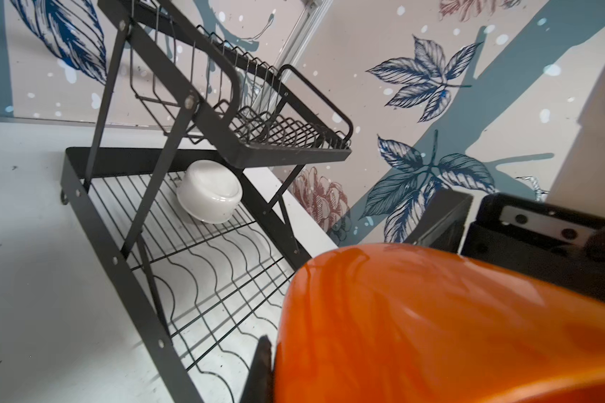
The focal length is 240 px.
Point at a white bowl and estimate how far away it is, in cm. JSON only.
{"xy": [210, 190], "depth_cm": 39.1}
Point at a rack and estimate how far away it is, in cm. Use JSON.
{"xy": [210, 289], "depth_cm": 36.3}
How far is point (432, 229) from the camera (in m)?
0.14
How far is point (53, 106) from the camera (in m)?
0.41
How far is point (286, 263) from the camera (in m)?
0.48
